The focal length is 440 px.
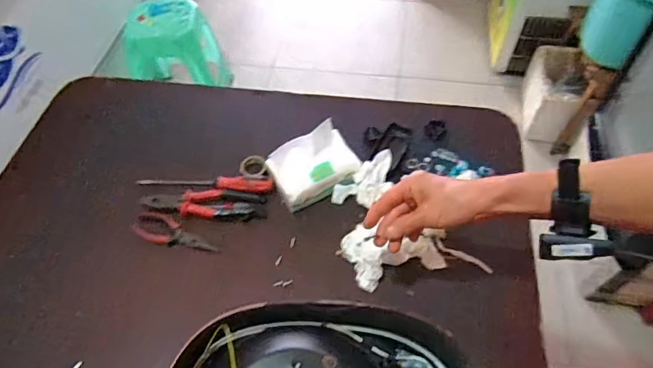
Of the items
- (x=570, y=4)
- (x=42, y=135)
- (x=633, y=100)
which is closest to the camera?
(x=42, y=135)

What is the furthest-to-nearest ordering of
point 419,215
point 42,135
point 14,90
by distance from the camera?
point 14,90
point 42,135
point 419,215

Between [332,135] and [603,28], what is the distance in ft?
3.528

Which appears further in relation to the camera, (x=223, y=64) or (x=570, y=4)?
(x=223, y=64)

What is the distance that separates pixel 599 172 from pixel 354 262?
37.2cm

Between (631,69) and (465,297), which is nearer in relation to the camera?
(465,297)

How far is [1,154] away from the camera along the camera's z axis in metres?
1.191

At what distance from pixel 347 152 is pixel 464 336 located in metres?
0.341

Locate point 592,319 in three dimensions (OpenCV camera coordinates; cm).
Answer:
(80.8, 41.2, 133.1)

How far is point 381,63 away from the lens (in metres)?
2.134

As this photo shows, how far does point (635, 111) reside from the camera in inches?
56.51

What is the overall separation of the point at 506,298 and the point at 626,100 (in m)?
1.136

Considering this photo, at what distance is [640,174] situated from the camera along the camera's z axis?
0.419m

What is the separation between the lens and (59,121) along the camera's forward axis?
88.6 cm

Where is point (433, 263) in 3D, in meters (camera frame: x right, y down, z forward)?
(0.167, 0.124, 0.688)

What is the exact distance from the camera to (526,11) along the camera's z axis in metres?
1.665

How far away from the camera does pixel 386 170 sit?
759mm

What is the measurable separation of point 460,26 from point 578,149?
37.62 inches

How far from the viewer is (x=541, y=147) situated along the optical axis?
1.710 m

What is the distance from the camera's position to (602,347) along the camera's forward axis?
1.301 meters

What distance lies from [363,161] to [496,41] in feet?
4.488

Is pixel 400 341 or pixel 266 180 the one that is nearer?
pixel 400 341

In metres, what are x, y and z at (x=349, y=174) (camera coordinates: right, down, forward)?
(0.039, -0.016, 0.753)
